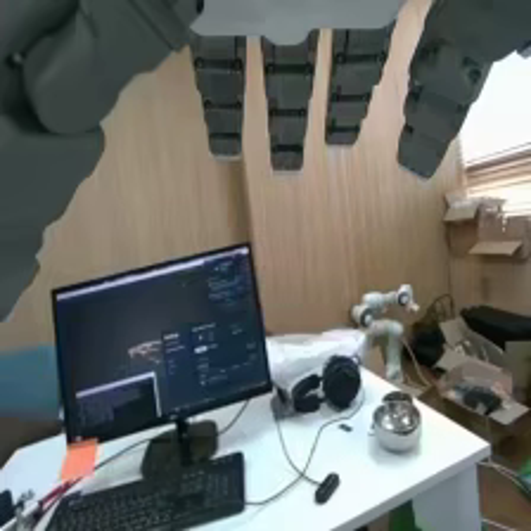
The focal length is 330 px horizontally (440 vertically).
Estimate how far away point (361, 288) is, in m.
2.920
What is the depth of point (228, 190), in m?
2.618
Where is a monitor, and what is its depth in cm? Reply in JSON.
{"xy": [167, 344], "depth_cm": 87.5}
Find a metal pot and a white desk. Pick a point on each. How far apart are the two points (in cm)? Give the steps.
Metal pot: at (397, 423), depth: about 75.1 cm
White desk: at (354, 480), depth: about 68.5 cm
Offset across the image: about 13.4 cm
Depth offset = 75.1 - 68.5 = 6.6 cm
Straight-line distance = sqrt(offset across the image^2 + depth offset^2) = sqrt(13.4^2 + 6.6^2) = 14.9 cm
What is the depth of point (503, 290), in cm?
290.3
